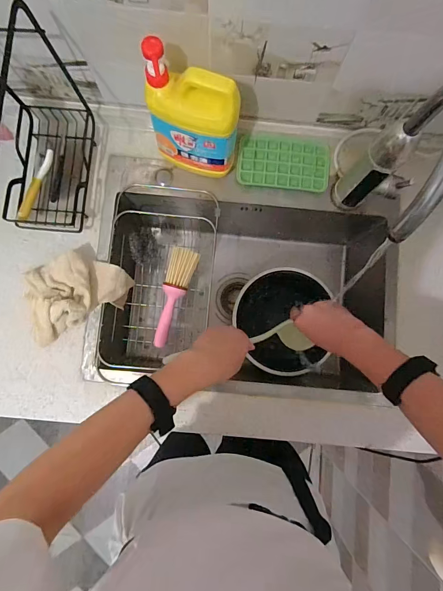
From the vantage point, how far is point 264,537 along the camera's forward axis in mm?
383

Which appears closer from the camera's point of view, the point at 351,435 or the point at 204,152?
the point at 204,152

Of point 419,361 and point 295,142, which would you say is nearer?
point 419,361

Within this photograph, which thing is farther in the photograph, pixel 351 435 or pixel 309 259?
pixel 309 259

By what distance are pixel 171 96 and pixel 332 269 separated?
559 mm

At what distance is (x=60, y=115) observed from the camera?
655mm

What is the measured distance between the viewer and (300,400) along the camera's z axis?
2.200 feet

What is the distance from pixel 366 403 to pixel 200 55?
0.660 meters

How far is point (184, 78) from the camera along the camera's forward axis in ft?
1.604

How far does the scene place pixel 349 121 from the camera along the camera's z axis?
0.640 metres

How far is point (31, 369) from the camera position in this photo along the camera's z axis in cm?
65.0

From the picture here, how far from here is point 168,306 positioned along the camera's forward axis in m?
0.708

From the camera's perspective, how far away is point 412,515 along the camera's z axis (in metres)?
0.757

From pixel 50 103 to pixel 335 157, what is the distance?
1.875 ft

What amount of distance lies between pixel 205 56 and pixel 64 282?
441mm

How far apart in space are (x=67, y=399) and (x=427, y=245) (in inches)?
30.86

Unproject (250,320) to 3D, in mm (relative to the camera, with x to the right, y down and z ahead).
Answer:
(71, 60, 838)

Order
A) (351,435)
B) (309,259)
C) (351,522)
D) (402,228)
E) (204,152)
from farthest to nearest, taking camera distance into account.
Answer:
(351,522)
(309,259)
(351,435)
(204,152)
(402,228)

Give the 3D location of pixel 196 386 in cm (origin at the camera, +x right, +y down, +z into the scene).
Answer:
(-3.2, 11.4, 42.9)

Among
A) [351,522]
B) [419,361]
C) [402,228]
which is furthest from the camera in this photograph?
[351,522]

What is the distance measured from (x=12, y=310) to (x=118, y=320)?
7.87 inches

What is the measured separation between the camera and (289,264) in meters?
0.873

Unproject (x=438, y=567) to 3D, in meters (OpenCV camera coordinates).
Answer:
(0.348, 0.435, 0.549)
